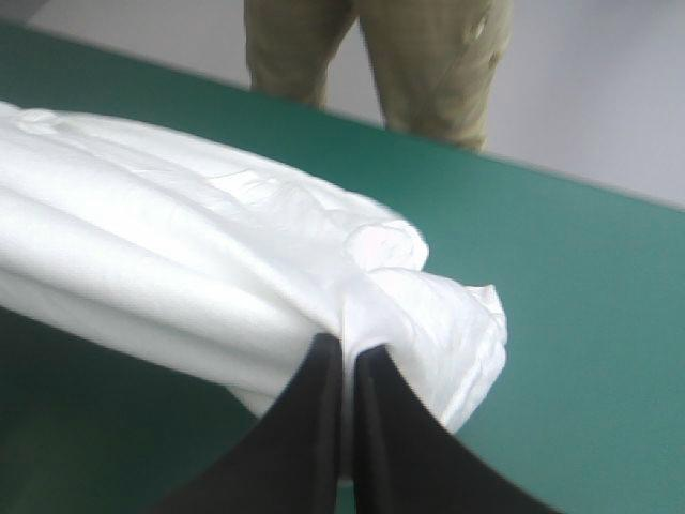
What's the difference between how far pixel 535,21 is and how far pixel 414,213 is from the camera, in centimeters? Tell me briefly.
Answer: by 127.3 cm
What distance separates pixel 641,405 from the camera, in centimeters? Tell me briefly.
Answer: Pixel 641,405 sits about 35.0 cm away.
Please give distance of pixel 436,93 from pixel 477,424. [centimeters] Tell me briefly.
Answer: Around 37.7 cm, point to point.
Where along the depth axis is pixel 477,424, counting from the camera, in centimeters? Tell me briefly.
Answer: Estimated at 34.5 cm.
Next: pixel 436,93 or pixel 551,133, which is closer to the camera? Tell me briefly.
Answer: Pixel 436,93 is nearer.
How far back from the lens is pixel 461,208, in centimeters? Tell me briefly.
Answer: Close to 44.1 cm.
